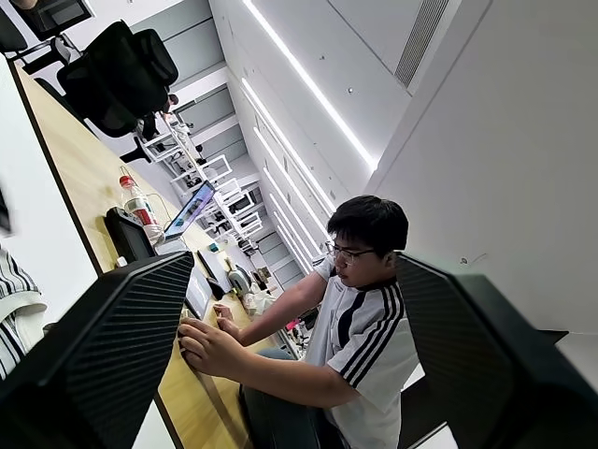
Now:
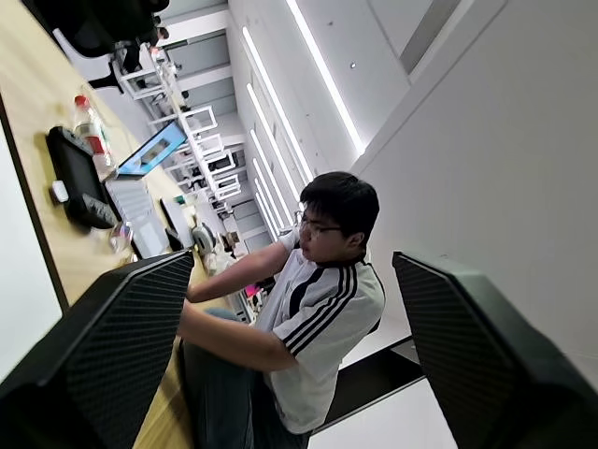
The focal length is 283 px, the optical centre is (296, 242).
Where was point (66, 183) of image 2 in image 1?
[127, 257]
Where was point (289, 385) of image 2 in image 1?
[352, 419]
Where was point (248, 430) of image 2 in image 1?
out of view
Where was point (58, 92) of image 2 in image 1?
[105, 176]
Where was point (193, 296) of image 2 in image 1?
[243, 339]
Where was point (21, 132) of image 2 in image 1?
[85, 220]
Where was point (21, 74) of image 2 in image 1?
[75, 169]
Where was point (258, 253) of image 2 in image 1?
[296, 286]
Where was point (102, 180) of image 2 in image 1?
[153, 246]
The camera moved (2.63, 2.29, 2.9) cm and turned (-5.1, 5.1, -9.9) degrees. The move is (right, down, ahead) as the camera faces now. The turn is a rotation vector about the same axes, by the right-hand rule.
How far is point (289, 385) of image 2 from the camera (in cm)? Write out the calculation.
Same point in image 1: (352, 419)
Lens distortion: small
Without the rotation = (352, 419) rotated by (5.1, -5.1, 9.9) degrees = (297, 389)
Shift in x = 297 - 289 = 8 px, too small to triangulate
Depth ≈ 81.8 cm
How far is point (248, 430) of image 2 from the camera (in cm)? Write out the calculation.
Same point in image 1: out of view, so can't triangulate
Depth ≈ 66.6 cm
